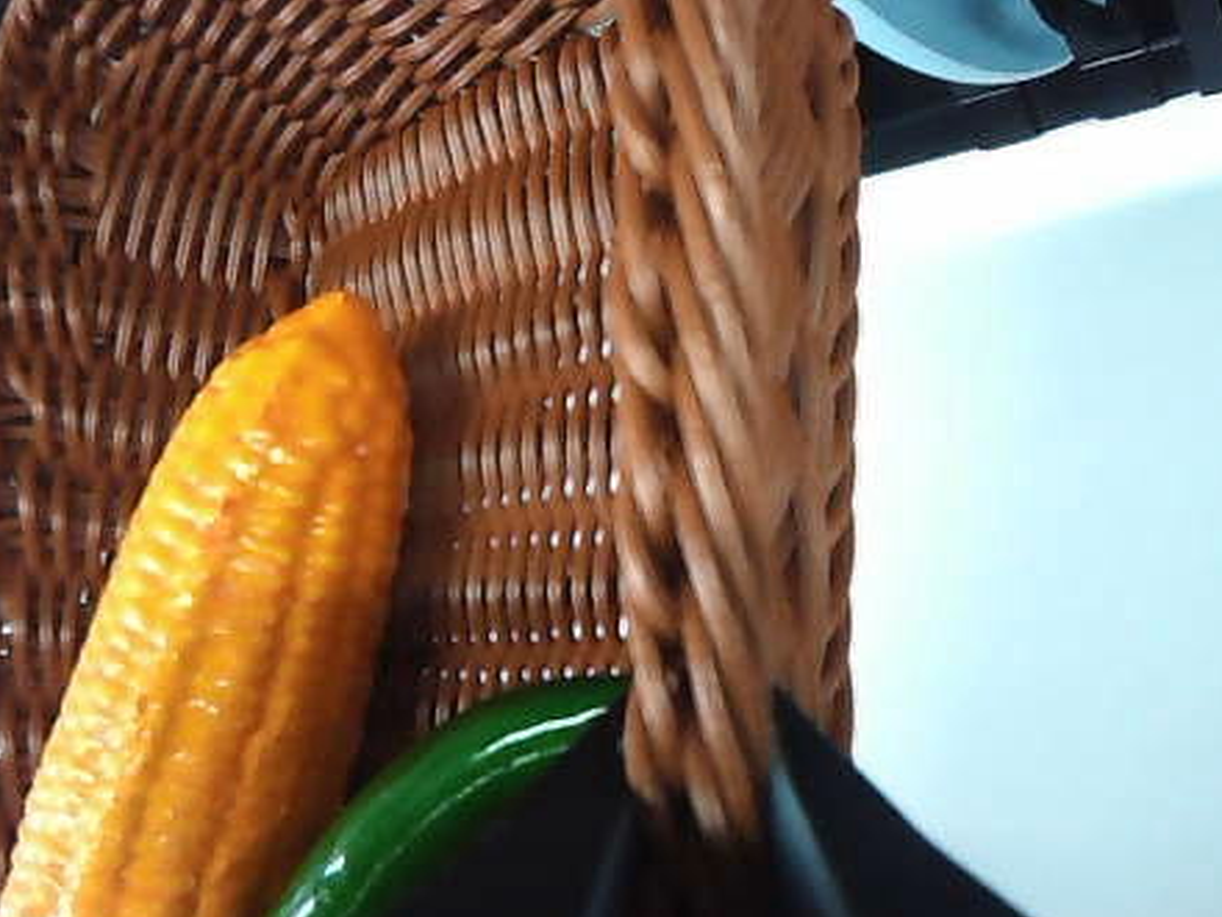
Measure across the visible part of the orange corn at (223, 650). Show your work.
True size ≈ 4.5 cm
Endpoints: (100, 606), (366, 703)
Size in the image = √((366 - 100)² + (703 - 606)²) = 283 px
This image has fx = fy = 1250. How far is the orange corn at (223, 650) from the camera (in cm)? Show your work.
Depth = focal length · true size / size in the image = 1250 · 4.5 / 283 = 19.9 cm
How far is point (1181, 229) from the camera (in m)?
0.413
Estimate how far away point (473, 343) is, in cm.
22.9
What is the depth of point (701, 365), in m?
0.110
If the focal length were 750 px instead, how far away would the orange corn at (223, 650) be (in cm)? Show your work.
Depth = focal length · true size / size in the image = 750 · 4.5 / 283 = 11.9 cm
